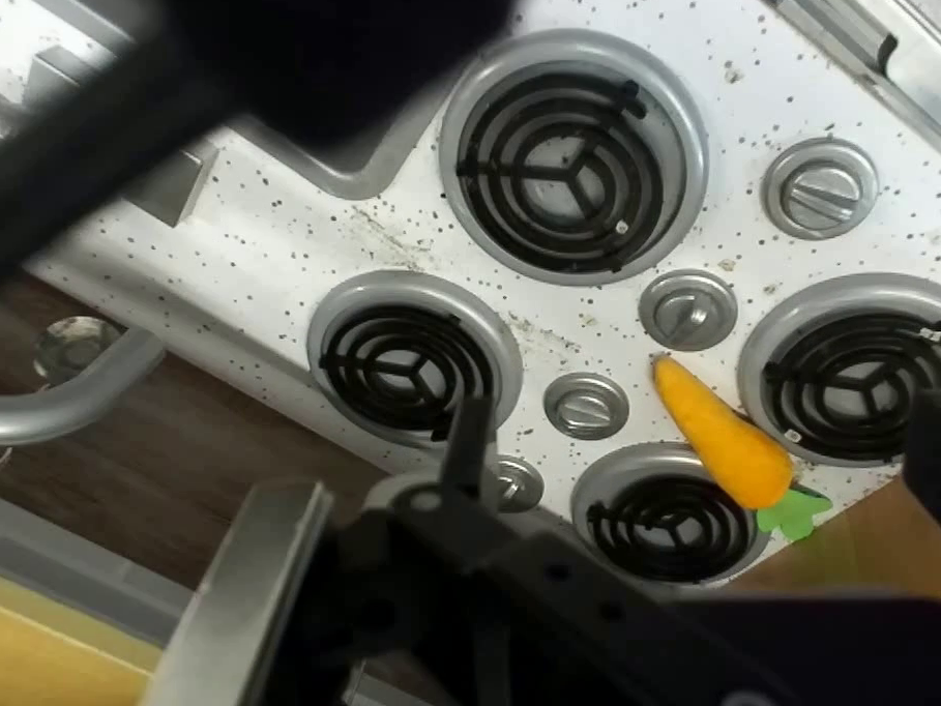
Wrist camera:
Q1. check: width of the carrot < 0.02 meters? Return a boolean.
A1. false

